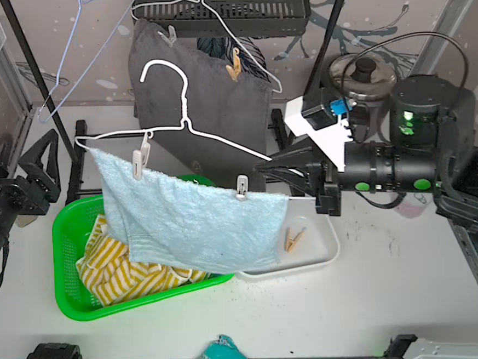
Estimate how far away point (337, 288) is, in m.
0.870
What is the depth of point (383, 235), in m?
0.954
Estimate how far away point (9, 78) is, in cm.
117.6
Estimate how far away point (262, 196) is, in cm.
54.6
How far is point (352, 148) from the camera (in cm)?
45.5
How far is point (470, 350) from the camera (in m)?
0.548
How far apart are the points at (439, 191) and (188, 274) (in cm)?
56.0
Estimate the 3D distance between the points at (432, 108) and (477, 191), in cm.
8.6
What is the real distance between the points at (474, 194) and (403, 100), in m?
0.107
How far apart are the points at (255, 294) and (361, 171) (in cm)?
53.2
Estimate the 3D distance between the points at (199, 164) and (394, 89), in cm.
66.3
